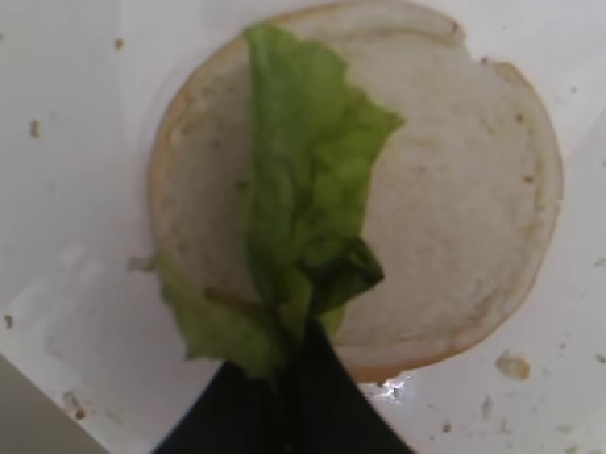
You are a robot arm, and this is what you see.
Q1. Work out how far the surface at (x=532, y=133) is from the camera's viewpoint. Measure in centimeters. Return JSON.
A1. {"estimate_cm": 13.9}

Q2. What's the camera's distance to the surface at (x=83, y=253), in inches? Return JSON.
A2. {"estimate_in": 6.3}

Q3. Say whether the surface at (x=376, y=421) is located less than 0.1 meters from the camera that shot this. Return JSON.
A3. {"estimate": true}

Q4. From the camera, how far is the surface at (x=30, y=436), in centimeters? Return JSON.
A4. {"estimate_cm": 16.7}

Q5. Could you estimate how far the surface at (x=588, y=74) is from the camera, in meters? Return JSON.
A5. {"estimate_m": 0.147}

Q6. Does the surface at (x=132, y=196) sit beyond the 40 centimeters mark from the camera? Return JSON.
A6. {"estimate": false}

